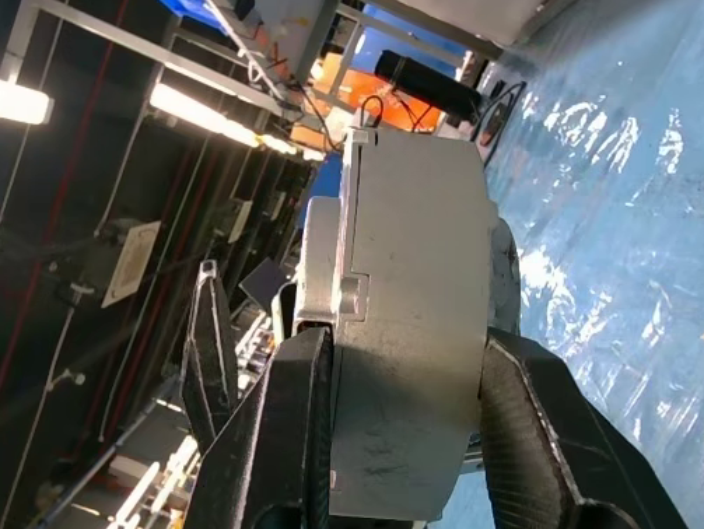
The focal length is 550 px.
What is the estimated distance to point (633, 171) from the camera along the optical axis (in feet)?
1.368

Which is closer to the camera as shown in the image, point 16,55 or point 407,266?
point 407,266

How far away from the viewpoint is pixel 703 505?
229 millimetres

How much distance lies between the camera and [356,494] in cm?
10.1

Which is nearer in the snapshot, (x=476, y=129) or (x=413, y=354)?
(x=413, y=354)

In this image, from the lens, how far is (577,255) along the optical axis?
44.6 centimetres

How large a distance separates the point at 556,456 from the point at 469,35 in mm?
1339

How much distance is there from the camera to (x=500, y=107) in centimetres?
102.2

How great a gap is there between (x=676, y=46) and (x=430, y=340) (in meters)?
0.460

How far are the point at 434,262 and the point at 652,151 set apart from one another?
375 millimetres

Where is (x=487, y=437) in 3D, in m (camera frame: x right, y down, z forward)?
(0.021, 0.027, 0.086)

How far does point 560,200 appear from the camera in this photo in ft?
1.747

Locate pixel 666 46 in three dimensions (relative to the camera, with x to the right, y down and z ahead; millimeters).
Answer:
(254, -175, 455)

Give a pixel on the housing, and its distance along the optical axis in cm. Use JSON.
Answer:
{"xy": [416, 328], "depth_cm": 9.1}

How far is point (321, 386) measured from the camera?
0.076 m

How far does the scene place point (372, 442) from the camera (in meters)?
0.095

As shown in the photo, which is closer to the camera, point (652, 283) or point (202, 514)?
point (202, 514)

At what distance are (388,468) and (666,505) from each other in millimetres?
47
